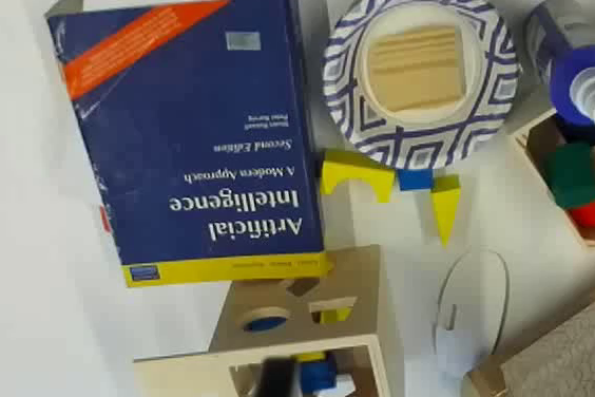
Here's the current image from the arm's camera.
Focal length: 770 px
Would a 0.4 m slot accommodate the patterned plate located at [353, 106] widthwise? yes
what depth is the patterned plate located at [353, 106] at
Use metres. 0.629
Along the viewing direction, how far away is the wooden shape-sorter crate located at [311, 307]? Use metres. 0.649
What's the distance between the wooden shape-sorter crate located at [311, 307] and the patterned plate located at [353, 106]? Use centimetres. 16.9
